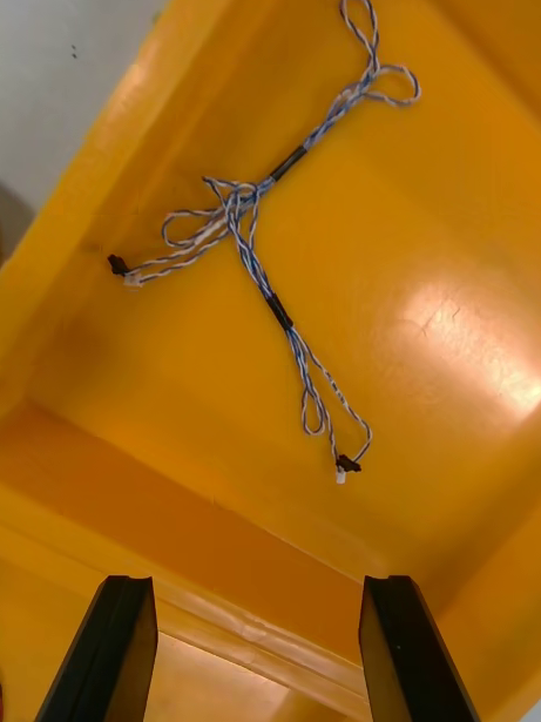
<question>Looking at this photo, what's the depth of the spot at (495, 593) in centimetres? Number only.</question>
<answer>29.4</answer>
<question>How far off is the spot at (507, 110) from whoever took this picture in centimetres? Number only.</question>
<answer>22.9</answer>
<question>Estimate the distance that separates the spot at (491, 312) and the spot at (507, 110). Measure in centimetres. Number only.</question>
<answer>10.1</answer>
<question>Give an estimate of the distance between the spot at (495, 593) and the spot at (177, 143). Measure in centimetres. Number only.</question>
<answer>32.0</answer>
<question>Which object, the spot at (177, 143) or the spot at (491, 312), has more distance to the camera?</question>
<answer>spot at (491, 312)</answer>
